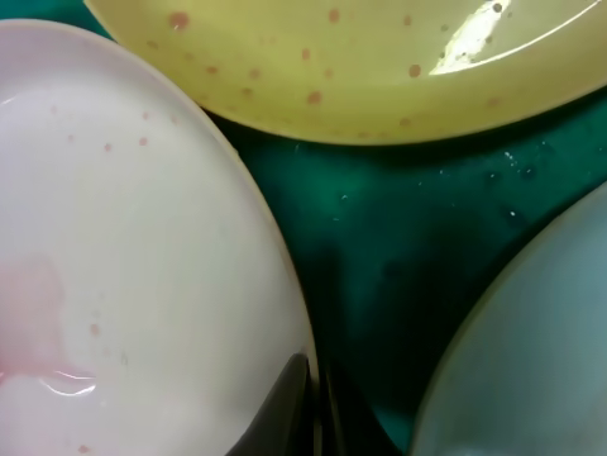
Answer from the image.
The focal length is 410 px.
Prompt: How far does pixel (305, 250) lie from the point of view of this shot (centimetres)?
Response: 11.7 centimetres.

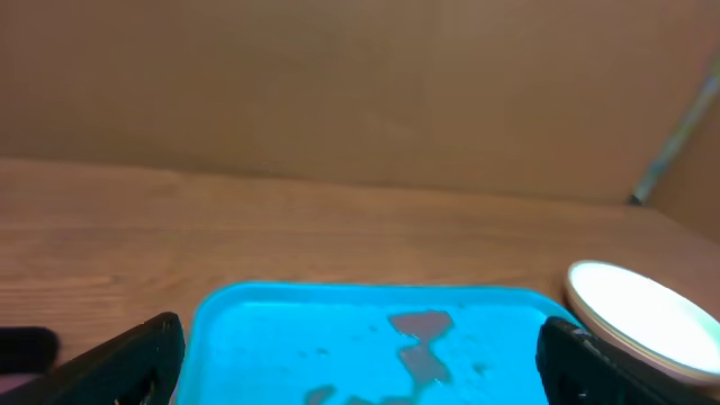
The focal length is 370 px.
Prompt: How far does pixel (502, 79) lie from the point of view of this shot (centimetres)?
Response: 64.2 centimetres.

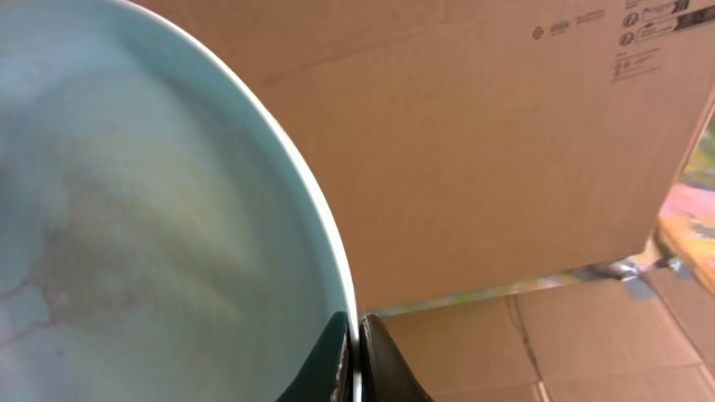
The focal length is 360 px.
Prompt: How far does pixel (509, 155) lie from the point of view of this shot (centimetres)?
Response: 53.1 centimetres.

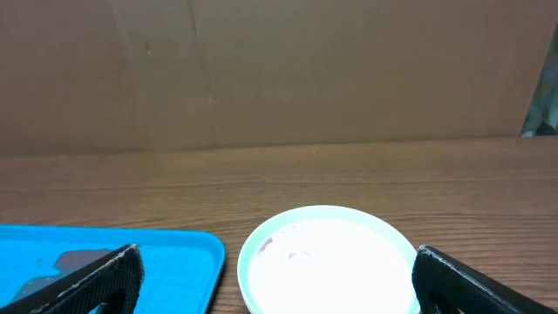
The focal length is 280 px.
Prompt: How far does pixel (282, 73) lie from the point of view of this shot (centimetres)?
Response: 57.2 centimetres.

